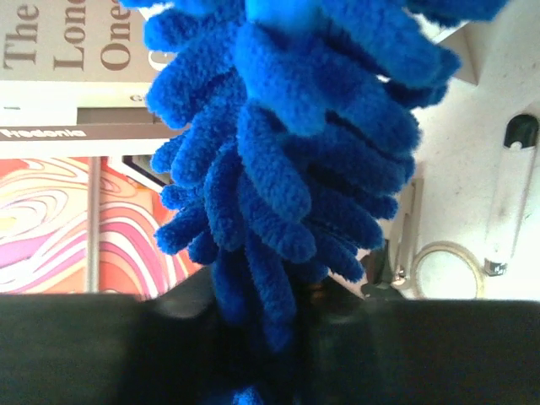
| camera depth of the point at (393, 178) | 0.09 m |
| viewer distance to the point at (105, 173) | 0.94 m |
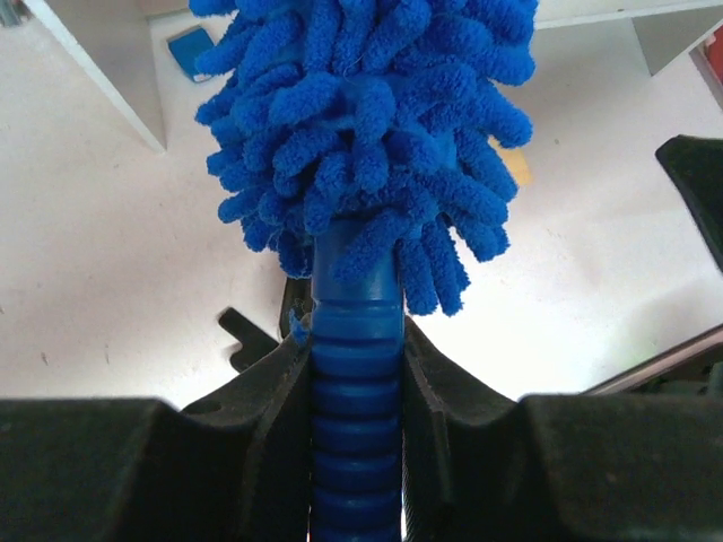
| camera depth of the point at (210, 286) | 0.43 m |
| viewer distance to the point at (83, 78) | 0.46 m |
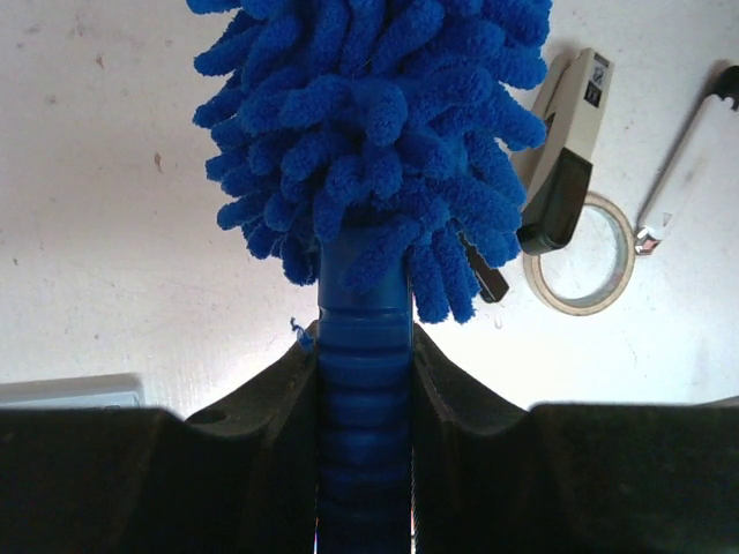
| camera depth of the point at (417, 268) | 0.11 m |
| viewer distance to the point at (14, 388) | 0.26 m |
